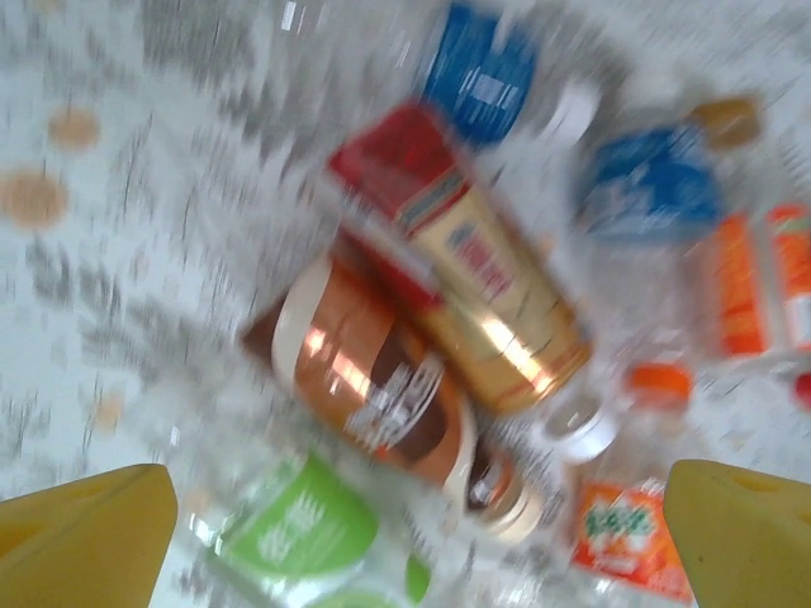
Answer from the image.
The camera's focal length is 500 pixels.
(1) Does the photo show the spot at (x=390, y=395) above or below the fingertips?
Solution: Above.
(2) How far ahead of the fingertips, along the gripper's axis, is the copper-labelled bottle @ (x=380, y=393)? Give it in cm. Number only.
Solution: 9.1
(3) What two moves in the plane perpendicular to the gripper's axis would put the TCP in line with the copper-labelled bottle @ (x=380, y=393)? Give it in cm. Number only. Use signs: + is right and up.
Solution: -1.4, -4.5
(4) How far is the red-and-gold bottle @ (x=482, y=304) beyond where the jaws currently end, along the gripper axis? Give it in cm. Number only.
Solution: 11.4
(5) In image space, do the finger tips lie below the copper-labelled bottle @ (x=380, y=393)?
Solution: Yep.
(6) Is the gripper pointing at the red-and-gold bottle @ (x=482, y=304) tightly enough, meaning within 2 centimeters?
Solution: Nope.
